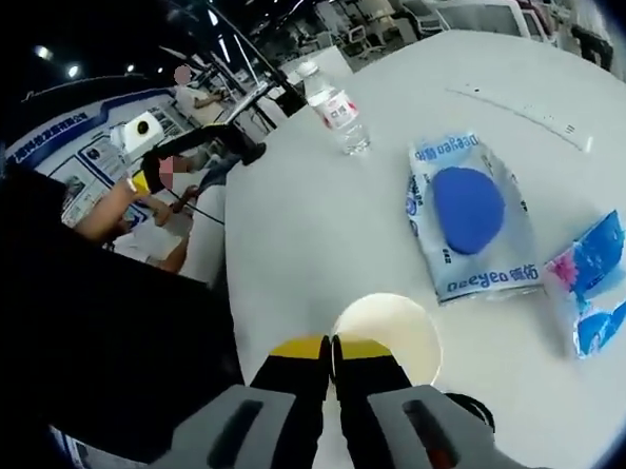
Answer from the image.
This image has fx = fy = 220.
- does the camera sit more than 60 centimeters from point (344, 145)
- No.
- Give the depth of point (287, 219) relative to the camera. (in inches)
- 15.3 inches.
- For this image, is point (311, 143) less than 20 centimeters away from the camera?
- No.
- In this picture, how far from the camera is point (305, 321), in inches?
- 10.3 inches.
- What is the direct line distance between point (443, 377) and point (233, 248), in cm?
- 43.0 centimeters.
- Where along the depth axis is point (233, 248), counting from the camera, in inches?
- 17.8 inches.
